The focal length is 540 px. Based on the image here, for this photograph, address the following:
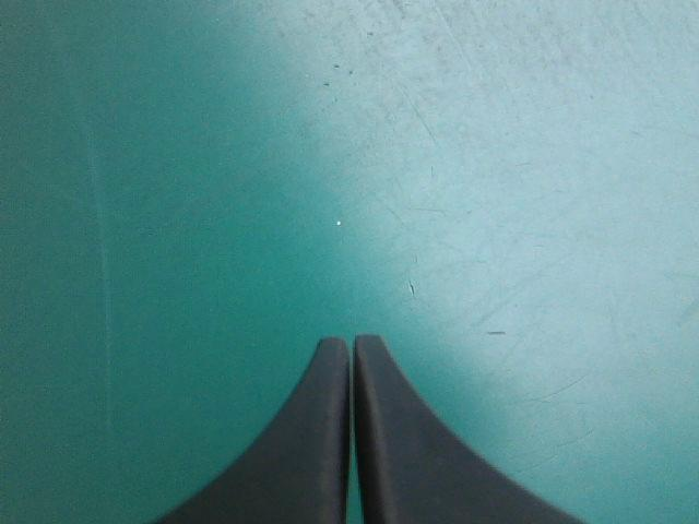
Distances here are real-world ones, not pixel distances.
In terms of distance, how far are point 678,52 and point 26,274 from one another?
41.3cm

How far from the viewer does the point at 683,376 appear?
10.73 inches

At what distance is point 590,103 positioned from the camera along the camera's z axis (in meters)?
0.31

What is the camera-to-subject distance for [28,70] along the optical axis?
37.9cm

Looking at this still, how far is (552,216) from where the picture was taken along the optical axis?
29.8 cm

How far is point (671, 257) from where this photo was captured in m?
0.28

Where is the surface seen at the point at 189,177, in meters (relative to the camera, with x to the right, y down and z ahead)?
(-0.099, -0.037, 0.345)

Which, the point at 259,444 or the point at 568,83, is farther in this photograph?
the point at 568,83

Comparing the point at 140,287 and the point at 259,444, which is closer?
the point at 259,444

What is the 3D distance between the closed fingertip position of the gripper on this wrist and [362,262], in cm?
19.4

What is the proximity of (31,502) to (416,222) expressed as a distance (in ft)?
0.93

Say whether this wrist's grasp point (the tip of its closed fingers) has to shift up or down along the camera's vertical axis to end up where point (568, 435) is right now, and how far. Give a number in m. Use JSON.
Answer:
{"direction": "down", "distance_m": 0.070}

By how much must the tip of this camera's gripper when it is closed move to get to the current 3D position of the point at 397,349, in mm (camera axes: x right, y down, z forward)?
(27, 32, 181)

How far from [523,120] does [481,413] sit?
0.540ft

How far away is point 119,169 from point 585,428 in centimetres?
31.4

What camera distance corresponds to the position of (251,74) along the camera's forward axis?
350 mm

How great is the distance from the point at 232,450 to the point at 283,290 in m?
0.09

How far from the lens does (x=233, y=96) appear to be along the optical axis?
1.148 feet

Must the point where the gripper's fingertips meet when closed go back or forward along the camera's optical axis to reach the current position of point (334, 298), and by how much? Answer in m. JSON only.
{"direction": "forward", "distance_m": 0.193}

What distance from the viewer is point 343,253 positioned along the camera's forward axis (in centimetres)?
31.7

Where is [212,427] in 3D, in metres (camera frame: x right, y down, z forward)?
(-0.076, 0.110, 0.312)

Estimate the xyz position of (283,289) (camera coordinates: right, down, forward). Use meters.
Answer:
(-0.036, 0.032, 0.319)

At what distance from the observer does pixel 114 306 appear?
337 mm

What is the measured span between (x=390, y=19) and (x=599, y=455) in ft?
0.90
